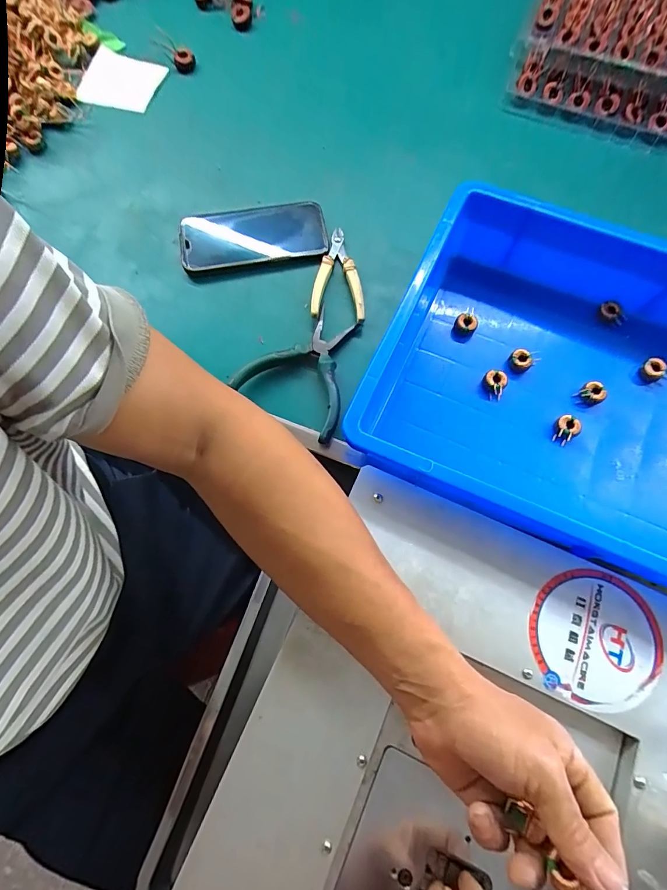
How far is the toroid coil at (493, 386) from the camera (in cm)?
40.4
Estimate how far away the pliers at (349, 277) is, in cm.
44.8
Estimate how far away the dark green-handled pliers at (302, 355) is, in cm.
41.3
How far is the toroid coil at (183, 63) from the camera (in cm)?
54.3
